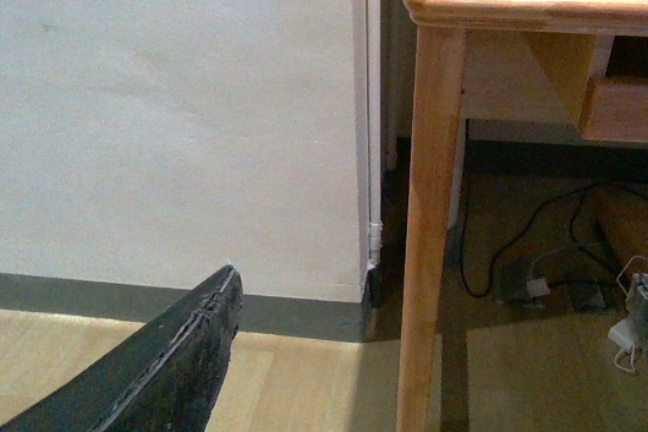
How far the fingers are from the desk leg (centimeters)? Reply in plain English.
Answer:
I estimate 29.9 cm.
